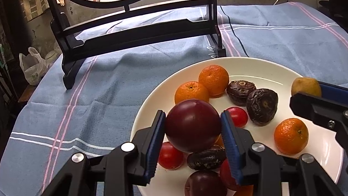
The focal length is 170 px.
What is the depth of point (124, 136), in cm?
21.2
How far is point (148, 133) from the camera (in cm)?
9.1
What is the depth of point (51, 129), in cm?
21.1
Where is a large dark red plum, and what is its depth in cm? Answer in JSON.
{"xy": [193, 125], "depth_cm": 10.3}
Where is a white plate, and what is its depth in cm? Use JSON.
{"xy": [266, 68], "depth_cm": 25.0}
